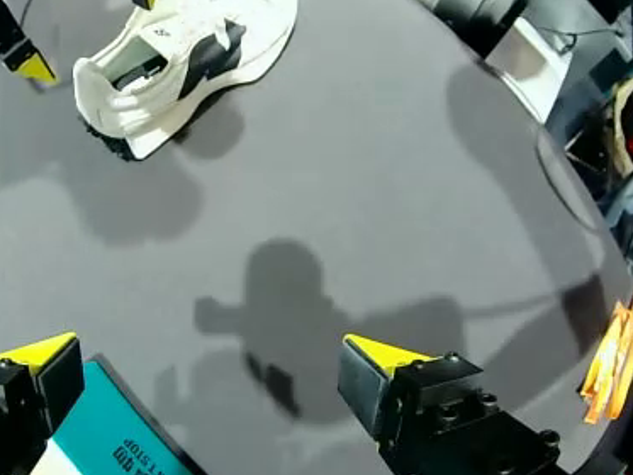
Query: Estimate depth: the point at (399, 9). Tell me briefly.
Result: The depth of the point at (399, 9) is 431 millimetres.
Query: Judging from the image, how far is the point at (399, 9) from the point at (487, 75)? Use a full sentence.
Result: The estimated distance from the point at (487, 75) to the point at (399, 9) is 156 millimetres.
Query: How far apart, point to point, are the point at (117, 4) and the point at (97, 11)? Use a full sentence.
Result: Going straight from the point at (117, 4) to the point at (97, 11) covers 32 millimetres.
Query: What's the distance from my viewpoint to the point at (117, 4)? Use a full sentence.
Result: Seen from the camera, the point at (117, 4) lies at a depth of 364 millimetres.
Query: What's the distance from my viewpoint to the point at (235, 170)? Use a full sentence.
Result: As far as I can tell, the point at (235, 170) is 352 millimetres from the camera.
Query: what depth is the point at (167, 155) at
Use a full sentence.
Result: The camera is separated from the point at (167, 155) by 343 millimetres.
